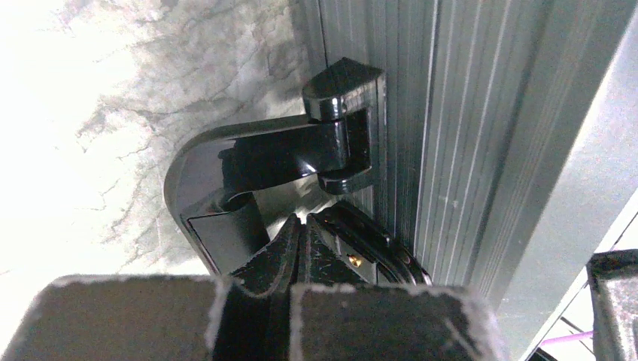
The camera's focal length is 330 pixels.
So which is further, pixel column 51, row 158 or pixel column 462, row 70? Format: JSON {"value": "pixel column 51, row 158"}
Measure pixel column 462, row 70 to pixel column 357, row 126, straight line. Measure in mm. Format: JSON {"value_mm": 32}
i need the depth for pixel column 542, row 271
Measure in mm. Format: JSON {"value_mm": 80}
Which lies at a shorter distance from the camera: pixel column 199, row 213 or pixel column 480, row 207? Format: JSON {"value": "pixel column 480, row 207"}
